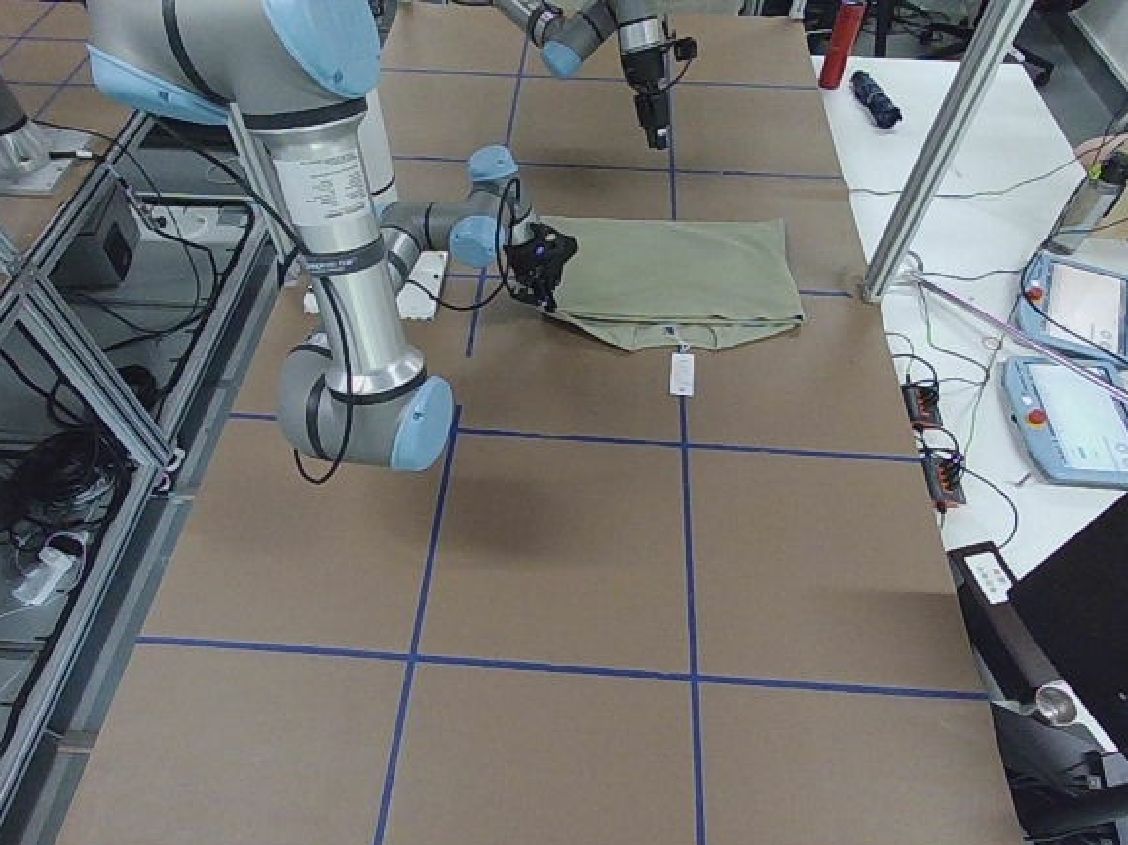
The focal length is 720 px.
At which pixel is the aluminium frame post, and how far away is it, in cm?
(996, 36), 102.3 cm
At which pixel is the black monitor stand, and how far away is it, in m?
(1070, 795), 0.973 m
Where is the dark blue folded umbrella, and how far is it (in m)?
(867, 90), 2.032 m
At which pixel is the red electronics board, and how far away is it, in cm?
(920, 400), 137.6 cm
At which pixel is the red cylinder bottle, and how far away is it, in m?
(846, 28), 1.980 m
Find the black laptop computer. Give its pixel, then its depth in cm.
(1091, 612), 88.1 cm
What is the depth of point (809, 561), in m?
1.11
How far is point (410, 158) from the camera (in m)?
1.71
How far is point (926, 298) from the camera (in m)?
1.58
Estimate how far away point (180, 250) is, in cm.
253.9
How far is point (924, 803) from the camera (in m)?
0.91
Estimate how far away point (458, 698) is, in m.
0.99
